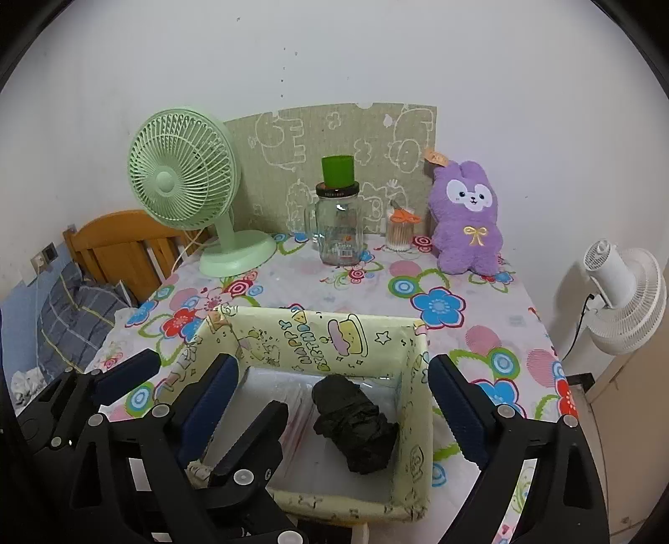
<question>How far back from the lens is the yellow paper-lined box at <418, 418>?</question>
<answer>The camera is 14.1 centimeters from the yellow paper-lined box at <418, 418>.</answer>
